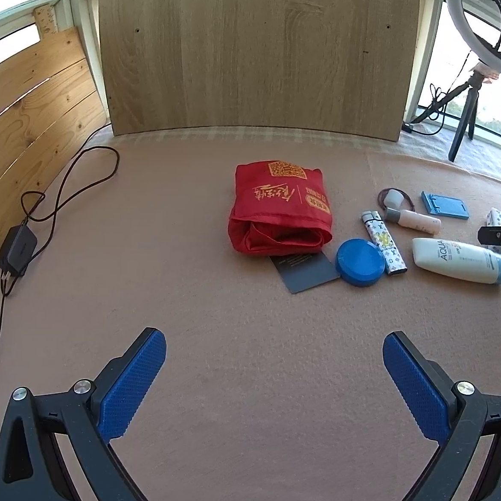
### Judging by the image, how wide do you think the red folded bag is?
About 0.098 meters.

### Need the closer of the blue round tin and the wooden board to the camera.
The blue round tin.

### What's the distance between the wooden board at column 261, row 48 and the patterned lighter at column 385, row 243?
About 0.341 meters.

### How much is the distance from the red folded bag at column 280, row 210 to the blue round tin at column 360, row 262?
About 0.090 meters.

